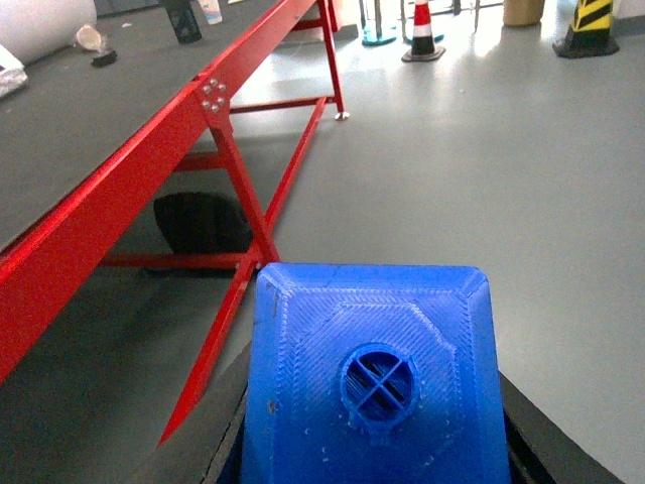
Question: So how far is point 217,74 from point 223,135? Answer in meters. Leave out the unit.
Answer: 0.156

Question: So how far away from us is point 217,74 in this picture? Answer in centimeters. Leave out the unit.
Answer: 105.8

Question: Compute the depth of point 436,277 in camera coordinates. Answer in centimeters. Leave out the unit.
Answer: 7.2

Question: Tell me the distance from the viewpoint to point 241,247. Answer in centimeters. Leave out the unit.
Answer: 153.5

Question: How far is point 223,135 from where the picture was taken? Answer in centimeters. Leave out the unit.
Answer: 109.5

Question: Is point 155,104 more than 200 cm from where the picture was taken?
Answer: No.

